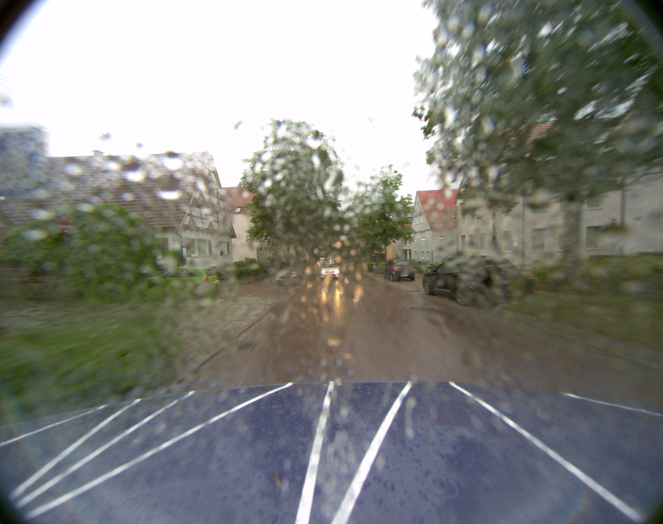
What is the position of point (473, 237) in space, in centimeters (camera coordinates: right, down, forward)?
(1309, -252, 2169)

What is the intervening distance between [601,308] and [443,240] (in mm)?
26470

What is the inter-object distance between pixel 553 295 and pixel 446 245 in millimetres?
21730

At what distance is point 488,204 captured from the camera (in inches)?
255

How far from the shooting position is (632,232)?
9816mm

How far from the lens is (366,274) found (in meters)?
26.3

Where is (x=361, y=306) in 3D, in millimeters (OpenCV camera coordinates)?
(1036, 1530, 8458)

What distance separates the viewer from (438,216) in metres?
30.0

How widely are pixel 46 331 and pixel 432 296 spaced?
1232 centimetres

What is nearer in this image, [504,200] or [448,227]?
[504,200]

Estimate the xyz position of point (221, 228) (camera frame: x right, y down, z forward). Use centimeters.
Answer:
(-1018, -327, 2124)

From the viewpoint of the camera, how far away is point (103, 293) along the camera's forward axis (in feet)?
29.3

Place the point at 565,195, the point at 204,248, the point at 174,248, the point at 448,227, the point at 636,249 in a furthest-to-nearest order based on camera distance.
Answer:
1. the point at 448,227
2. the point at 204,248
3. the point at 174,248
4. the point at 636,249
5. the point at 565,195

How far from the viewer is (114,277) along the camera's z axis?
30.1ft

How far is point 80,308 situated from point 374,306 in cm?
1079

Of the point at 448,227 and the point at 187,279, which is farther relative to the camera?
the point at 448,227

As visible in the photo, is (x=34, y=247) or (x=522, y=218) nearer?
(x=34, y=247)

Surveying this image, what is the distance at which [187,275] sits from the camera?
1221 centimetres

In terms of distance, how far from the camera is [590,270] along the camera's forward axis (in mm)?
7862

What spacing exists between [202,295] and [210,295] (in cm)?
61

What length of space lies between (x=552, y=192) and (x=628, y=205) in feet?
32.2

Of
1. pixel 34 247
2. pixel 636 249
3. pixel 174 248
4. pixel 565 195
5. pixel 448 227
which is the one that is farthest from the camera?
pixel 448 227

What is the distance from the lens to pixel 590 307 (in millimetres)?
5023
